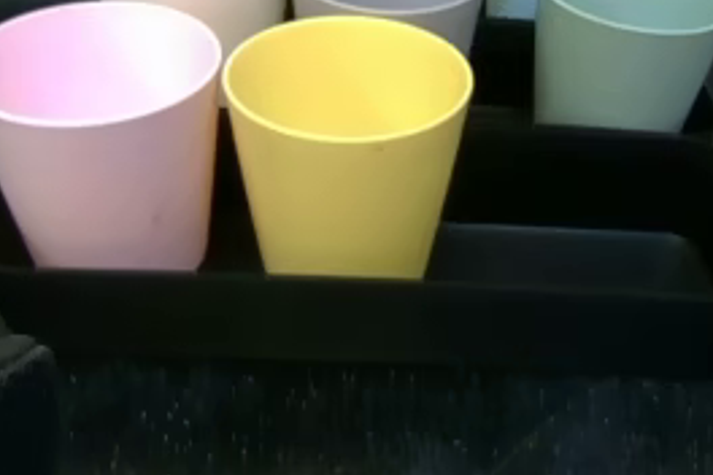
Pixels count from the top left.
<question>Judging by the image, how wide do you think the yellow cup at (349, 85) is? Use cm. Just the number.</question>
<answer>6.3</answer>
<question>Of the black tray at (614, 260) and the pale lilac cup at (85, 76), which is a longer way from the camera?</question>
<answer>black tray</answer>
